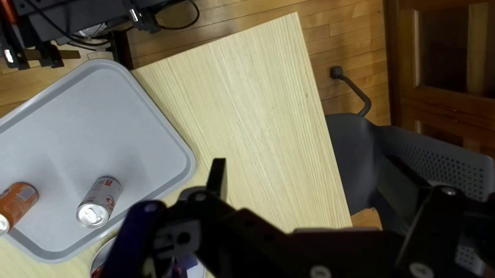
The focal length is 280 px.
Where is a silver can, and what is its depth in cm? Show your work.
Position in the image: (103, 196)
Edge pixels: (85, 226), (112, 178)
Size in pixels = sqrt((112 - 85)^2 + (226 - 178)^2) = 55 px
Real size ≈ 10.5 cm
Depth = focal length * real size / size in pixels = 280 * 10.5 / 55 = 53.5 cm
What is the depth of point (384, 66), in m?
1.561
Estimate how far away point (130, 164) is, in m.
0.599
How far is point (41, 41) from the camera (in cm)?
48.3
